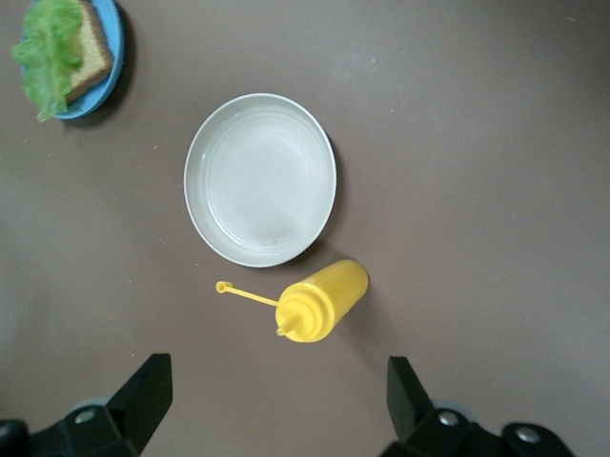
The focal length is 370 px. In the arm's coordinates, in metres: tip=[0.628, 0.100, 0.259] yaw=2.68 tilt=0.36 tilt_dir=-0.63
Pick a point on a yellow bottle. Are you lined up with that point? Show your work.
Yellow bottle: pixel (312, 305)
Going straight down, the gripper lands at: (376, 270)
Gap right in the image ≈ -0.023 m
Gap up in the image ≈ -0.003 m
Image right, in the arm's axes = (cos(yaw), sin(yaw)) = (cos(2.68), sin(2.68)) = (-0.895, 0.445)
Image up, in the arm's axes = (-sin(yaw), cos(yaw)) = (-0.445, -0.895)
Move = gap right × image right + gap up × image up = -0.023 × (-0.895, 0.445) + (-0.003) × (-0.445, -0.895) = (0.022, -0.008) m
Goal = tip + move = (0.628, 0.100) + (0.022, -0.008) = (0.650, 0.092) m
Distance to move = √(0.022² + (-0.008)²) = 0.023 m
Lined up (within 0.02 m)? 0.023 ≥ 0.02, so no
